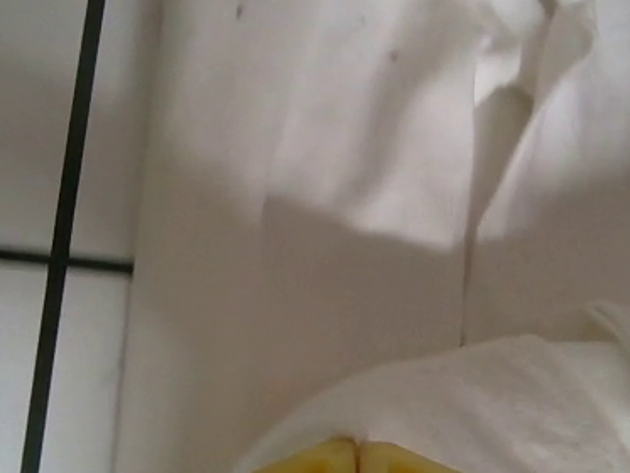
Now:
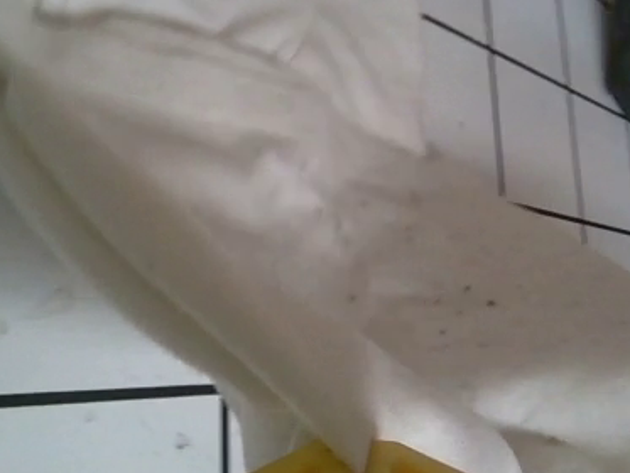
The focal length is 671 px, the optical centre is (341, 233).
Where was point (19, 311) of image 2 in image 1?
out of view
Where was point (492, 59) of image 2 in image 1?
out of view
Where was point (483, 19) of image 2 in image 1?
out of view
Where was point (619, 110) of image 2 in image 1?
out of view
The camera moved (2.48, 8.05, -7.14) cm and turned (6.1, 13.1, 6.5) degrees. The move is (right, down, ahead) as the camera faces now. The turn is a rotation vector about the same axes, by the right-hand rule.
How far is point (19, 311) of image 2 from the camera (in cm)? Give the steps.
Match in image 1: out of view, so can't triangulate
Estimated depth ≈ 20.3 cm
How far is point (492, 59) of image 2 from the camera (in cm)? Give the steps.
Match in image 1: out of view, so can't triangulate
Estimated depth ≈ 42.3 cm
